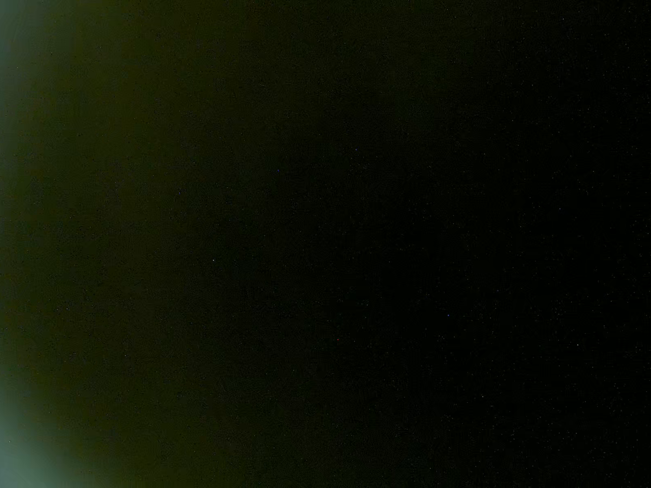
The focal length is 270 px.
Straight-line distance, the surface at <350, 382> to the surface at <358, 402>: 0.1 inches.
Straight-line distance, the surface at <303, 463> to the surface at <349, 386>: 0.4 inches.
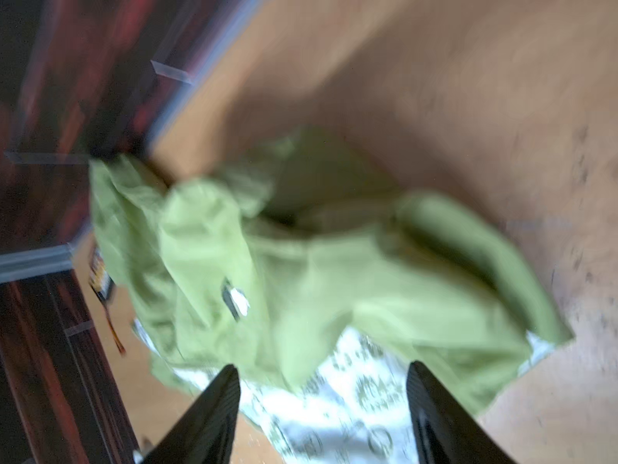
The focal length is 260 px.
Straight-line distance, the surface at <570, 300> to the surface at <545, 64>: 7.0 inches.
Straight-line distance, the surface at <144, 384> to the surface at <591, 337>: 31.0 inches.
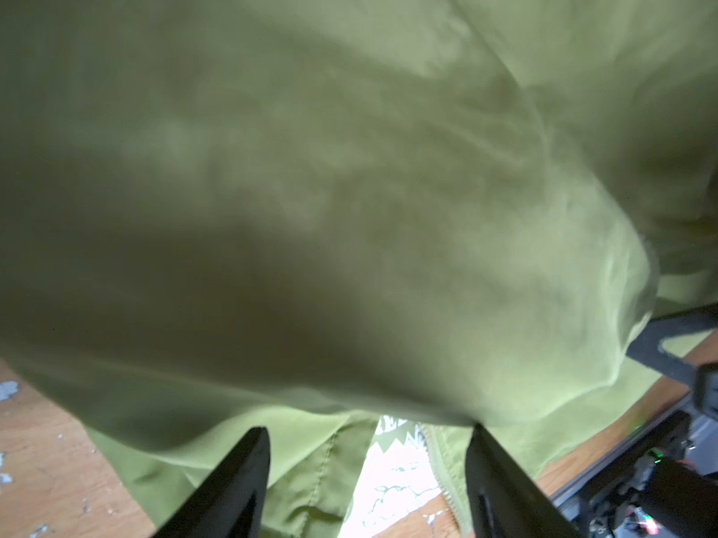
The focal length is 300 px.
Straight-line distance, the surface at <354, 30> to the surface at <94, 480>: 7.4 inches.
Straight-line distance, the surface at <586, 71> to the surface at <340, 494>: 8.8 inches.
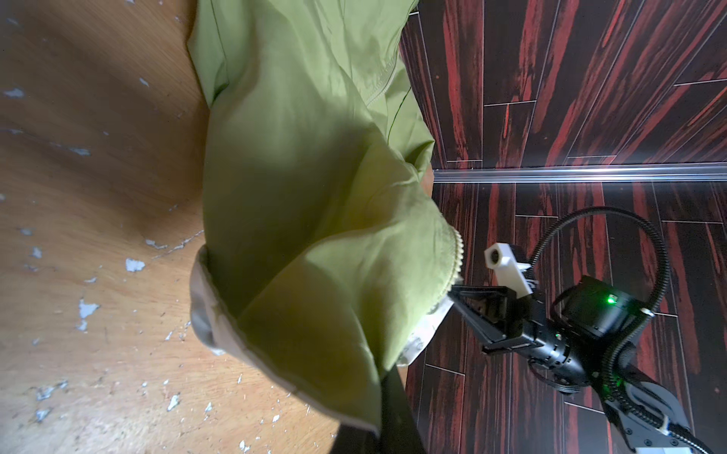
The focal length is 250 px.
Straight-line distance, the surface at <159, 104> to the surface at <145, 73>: 0.6 inches.
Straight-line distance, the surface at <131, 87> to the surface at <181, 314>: 4.8 inches.
